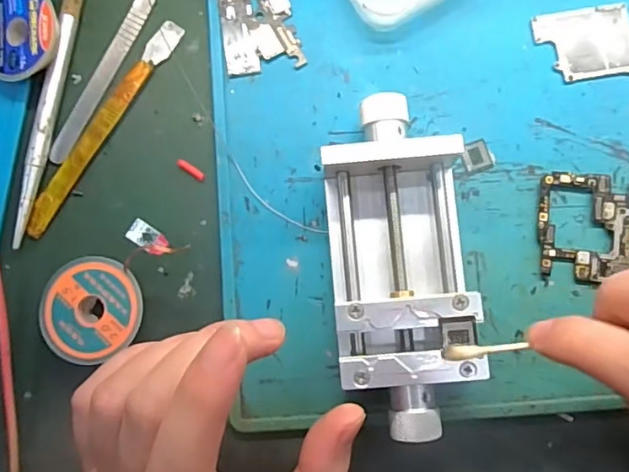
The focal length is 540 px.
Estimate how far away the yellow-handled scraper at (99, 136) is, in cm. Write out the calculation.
Edge pixels: (176, 23), (27, 232)
True size ≈ 12.2 cm
Apparent size = √((176 - 27)² + (232 - 23)²) = 257 px
Depth = focal length · true size / apparent size = 540 · 12.2 / 257 = 25.6 cm
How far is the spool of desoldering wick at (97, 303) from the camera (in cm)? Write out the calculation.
Edge pixels: (91, 256), (91, 365)
True size ≈ 4.9 cm
Apparent size = 365 - 256 = 109 px
Depth = focal length · true size / apparent size = 540 · 4.9 / 109 = 24.3 cm
